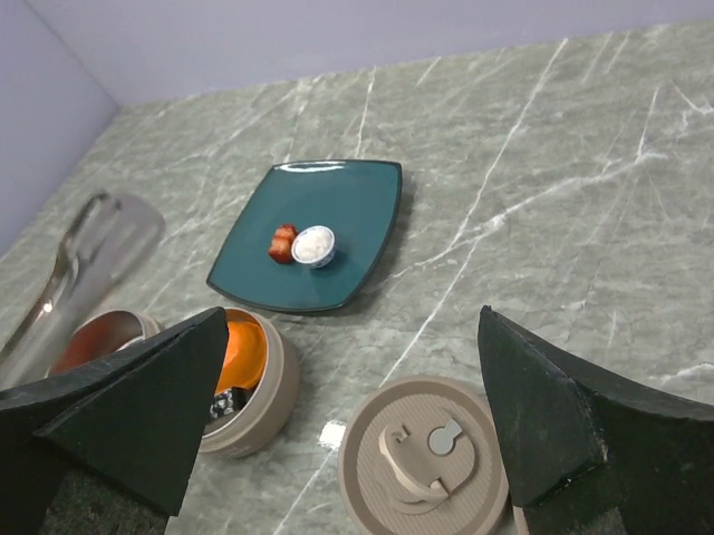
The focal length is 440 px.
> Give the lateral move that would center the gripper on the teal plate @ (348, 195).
Something like 1.4 cm left.
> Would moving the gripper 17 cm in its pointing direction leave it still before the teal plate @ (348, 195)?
Yep.
